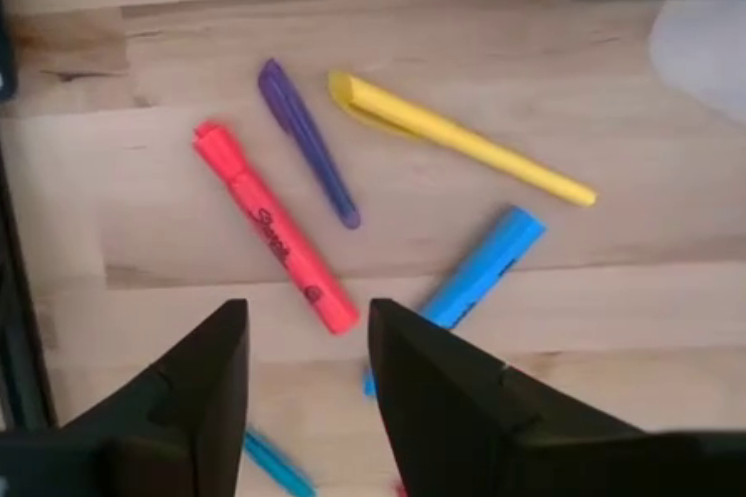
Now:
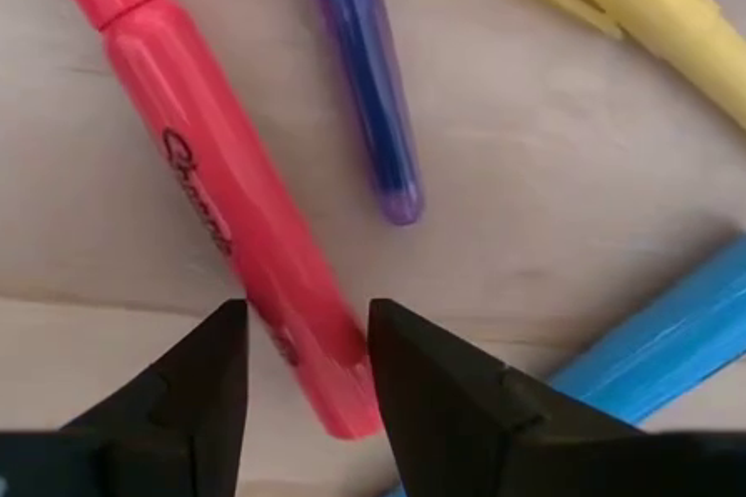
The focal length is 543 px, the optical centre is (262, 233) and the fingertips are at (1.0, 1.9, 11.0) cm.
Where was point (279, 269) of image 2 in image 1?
[301, 263]
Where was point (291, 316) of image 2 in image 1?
[307, 281]
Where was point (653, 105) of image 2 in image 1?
[452, 163]
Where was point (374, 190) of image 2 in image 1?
[338, 216]
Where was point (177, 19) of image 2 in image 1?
[250, 170]
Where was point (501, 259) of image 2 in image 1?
[403, 236]
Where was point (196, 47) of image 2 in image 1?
[258, 178]
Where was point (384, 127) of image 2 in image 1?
[335, 192]
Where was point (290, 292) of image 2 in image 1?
[306, 271]
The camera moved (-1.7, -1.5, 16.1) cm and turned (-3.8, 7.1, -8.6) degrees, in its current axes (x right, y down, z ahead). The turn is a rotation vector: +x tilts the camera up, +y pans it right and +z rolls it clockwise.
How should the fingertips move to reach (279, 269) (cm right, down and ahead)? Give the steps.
Match in image 1: (301, 263)
Lens distortion: too large to triangulate
Estimated depth ≈ 10.3 cm
Right of the camera = (x − centre x) × depth / focal length = (279 − 262) × 10.3 / 543 = 0.3 cm
Down from the camera = (y − centre y) × depth / focal length = (269 − 233) × 10.3 / 543 = 0.7 cm
From the fingertips = (right, down, depth) − fingertips = (0.3, 0.7, 10.3) − (1.0, 1.9, 11.0) = (-0.7, -1.2, -0.7) cm
Between the fingers? maybe
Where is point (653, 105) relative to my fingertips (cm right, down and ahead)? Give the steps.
Match in image 1: (452, 163)
Lens distortion: small
Without the rotation = (452, 163) rotated by (3.8, -7.1, 8.6) degrees = (391, 153)
Disparity in x = 391 − 653 = -262 px
Pixels from centre = 391 − 262 = 129 px
Depth = (focal length × move right − pixels from centre × move ahead) / disparity = (543 × (-1.7) − 129 × 16.1) / (-262) = (-923.1 − 2076.9) / (-262) = -3000 / (-262) = 11.5 cm
Right of the camera = (x − centre x) × depth / focal length = (653 − 262) × 11.5 / 543 = 8.3 cm
Down from the camera = (y − centre y) × depth / focal length = (105 − 233) × 11.5 / 543 = -2.7 cm
From the fingertips = (right, down, depth) − fingertips = (8.3, -2.7, 11.5) − (1.0, 1.9, 11.0) = (7.3, -4.6, 0.5) cm
Between the fingers? no
